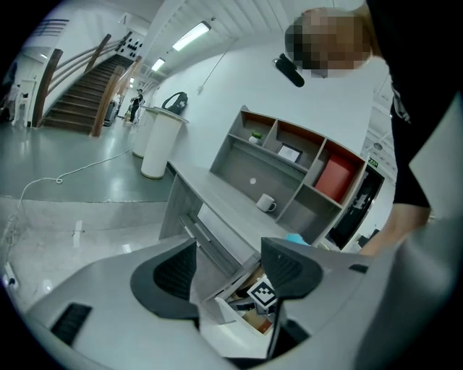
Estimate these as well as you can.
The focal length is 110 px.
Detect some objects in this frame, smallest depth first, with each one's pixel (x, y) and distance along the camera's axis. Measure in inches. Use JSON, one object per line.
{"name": "light blue object", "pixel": [290, 237], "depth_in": 17.9}
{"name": "white mug", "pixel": [266, 204], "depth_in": 25.8}
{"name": "white picture frame", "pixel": [286, 151], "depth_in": 26.5}
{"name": "small green potted plant", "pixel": [256, 138], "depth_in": 28.0}
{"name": "gray desk with shelves", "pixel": [261, 181], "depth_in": 30.8}
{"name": "white round pedestal", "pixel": [166, 126], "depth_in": 38.3}
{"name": "white round pedestal", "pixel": [147, 121], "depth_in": 48.5}

